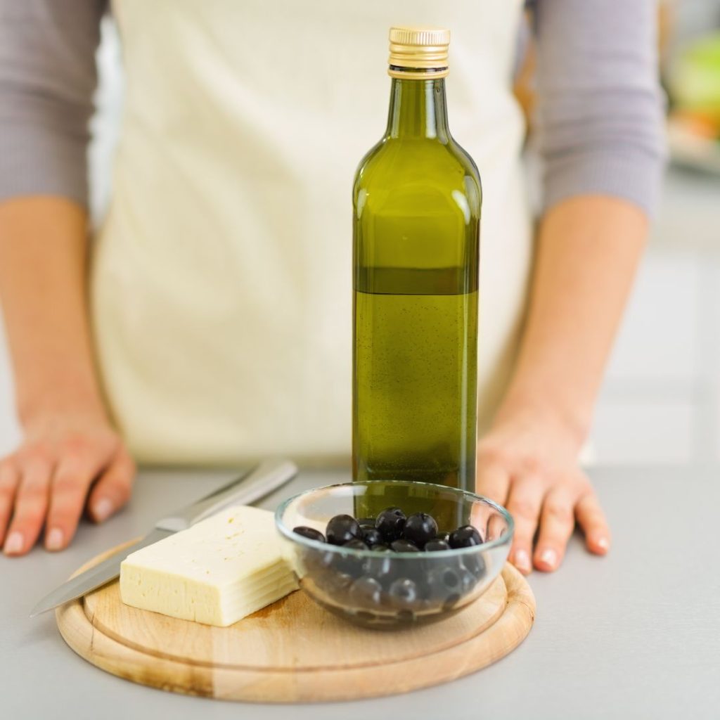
what's the real distance the white cheese @ column 211, row 569 to the gold bottle cap @ column 418, row 52
In cm, please. Just the number. -> 30.0
I need to know if the round wooden board @ column 294, row 647 is closer than 100 cm to the camera. -> Yes.
Report the depth value at the olive oil bottle @ column 418, row 282. In cm, please. Just the number. -> 93.0
Looking at this photo, what's the depth of the white cheese, in cm? Just the number. -> 90.4
camera to the gold bottle cap distance pls
In cm, please. Just the number. -> 87.5
Depth reading at the kitchen knife, in cm? Just the number. -> 101.4
Compared with pixel column 270, row 273, is pixel column 468, row 447 closer to the camera? -> Yes.
